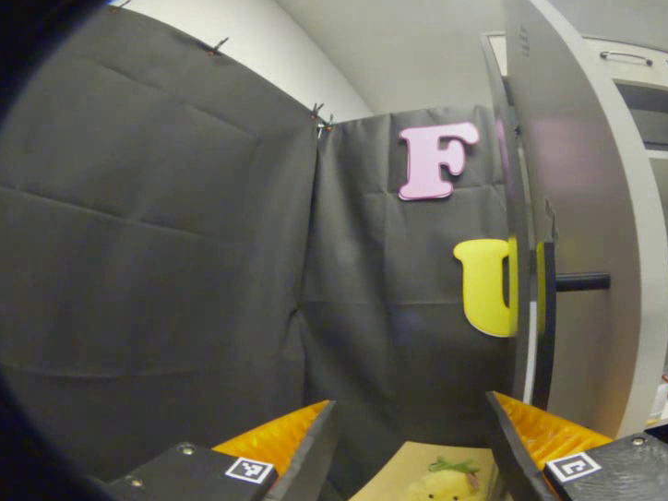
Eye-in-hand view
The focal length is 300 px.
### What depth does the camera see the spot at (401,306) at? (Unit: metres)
about 0.205 m

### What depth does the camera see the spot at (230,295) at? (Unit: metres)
about 0.190 m

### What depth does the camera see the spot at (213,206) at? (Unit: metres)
about 0.187 m

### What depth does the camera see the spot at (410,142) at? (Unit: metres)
about 0.230 m

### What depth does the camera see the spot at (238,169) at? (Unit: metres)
about 0.205 m

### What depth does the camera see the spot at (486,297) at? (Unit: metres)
about 0.176 m

